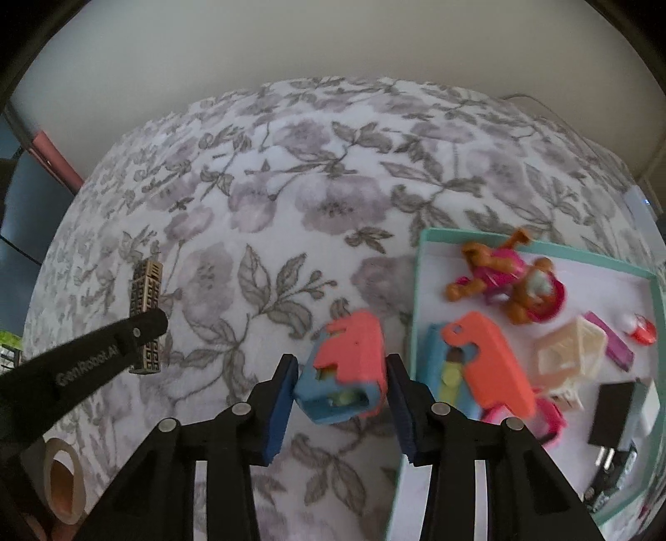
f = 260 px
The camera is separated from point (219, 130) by 292 millimetres.
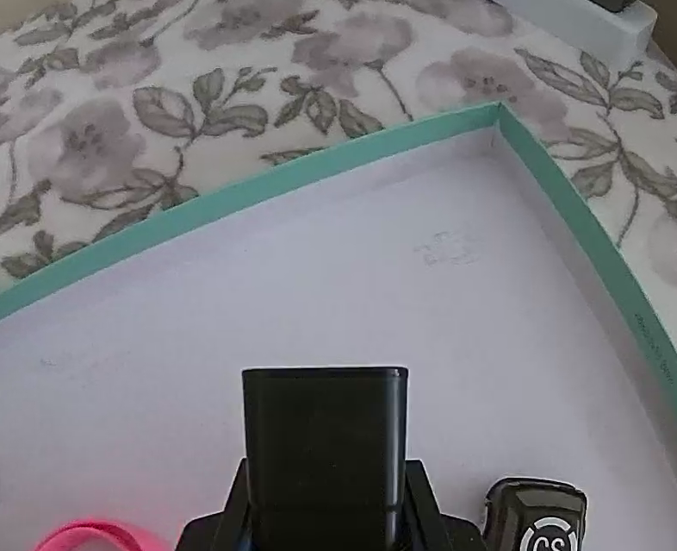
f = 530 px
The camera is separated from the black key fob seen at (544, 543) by 126 millimetres.
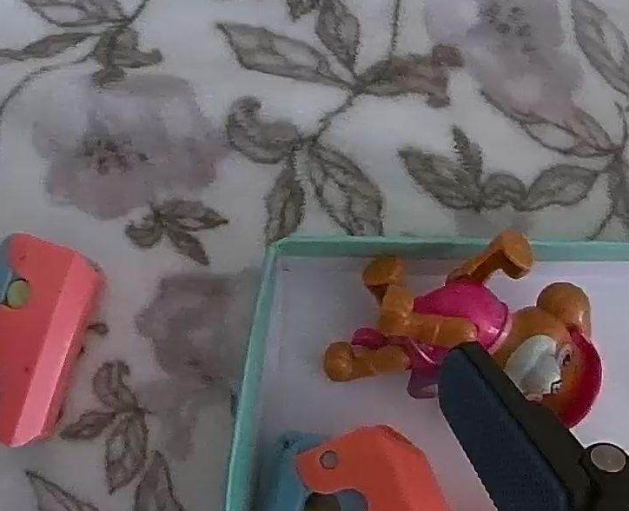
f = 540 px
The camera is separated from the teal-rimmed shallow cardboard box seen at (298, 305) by 173 millimetres.
